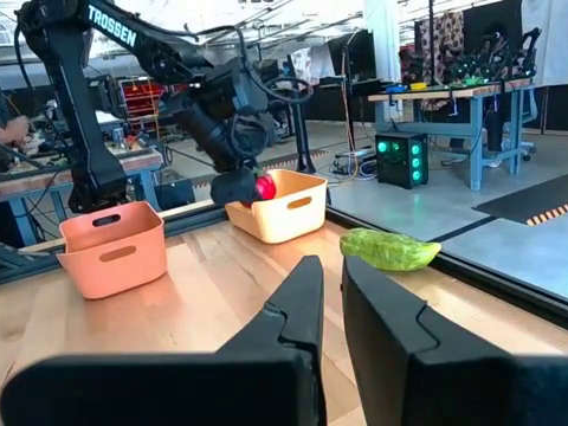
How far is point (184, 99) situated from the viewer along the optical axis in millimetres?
523

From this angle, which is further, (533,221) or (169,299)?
(533,221)

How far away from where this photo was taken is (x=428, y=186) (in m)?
3.790

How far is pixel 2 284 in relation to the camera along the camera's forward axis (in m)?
0.623

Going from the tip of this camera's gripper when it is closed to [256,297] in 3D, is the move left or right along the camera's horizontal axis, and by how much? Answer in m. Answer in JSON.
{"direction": "left", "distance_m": 0.045}

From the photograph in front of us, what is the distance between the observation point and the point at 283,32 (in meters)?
4.624

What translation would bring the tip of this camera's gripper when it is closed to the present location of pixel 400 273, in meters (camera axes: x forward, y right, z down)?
(0.362, 0.132, 0.057)

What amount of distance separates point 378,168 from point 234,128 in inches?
151.12

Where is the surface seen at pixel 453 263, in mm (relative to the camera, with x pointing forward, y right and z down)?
(453, 202, 60)

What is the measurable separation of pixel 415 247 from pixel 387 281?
0.405 metres

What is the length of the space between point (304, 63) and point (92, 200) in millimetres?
4315

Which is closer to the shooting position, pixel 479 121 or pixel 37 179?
pixel 37 179

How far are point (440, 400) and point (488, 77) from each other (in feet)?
12.609

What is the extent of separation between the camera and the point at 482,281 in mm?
419

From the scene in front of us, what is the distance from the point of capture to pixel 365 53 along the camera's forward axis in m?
4.069

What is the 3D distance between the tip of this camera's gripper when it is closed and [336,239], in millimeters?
498

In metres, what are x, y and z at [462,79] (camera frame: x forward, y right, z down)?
(3.315, 1.556, -1.163)

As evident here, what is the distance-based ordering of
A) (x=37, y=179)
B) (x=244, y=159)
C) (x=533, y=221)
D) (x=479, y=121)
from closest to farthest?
(x=244, y=159), (x=37, y=179), (x=533, y=221), (x=479, y=121)

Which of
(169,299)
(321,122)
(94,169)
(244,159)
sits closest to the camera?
(169,299)

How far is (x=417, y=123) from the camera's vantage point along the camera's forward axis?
12.184ft

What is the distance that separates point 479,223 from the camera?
282.1 cm

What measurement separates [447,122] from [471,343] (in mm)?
3925

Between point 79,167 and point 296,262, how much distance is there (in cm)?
40.6

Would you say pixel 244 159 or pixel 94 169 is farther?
pixel 94 169

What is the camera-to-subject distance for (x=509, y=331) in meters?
0.347

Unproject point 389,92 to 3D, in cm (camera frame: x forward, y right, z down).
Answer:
(362.8, 100.6, -114.1)

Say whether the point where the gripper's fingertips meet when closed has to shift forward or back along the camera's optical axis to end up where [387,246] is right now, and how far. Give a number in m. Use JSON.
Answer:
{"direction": "forward", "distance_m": 0.369}
